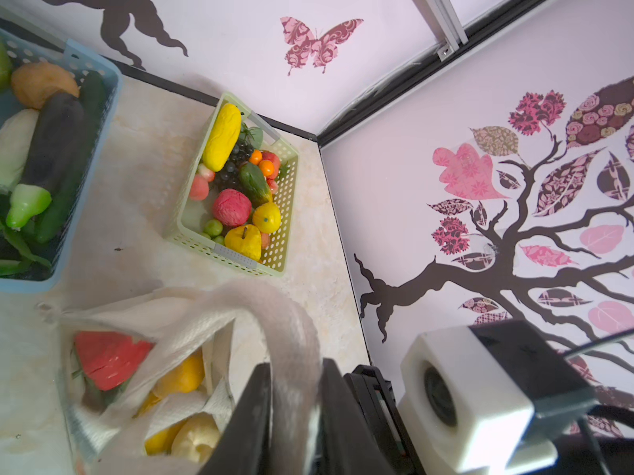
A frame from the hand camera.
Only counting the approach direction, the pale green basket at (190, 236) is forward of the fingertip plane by 27.3 cm.
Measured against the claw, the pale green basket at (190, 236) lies left.
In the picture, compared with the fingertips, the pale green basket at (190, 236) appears higher.
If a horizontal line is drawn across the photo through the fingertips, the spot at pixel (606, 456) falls below it.
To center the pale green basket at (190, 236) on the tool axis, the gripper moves 14.3 cm to the left and 9.5 cm down.
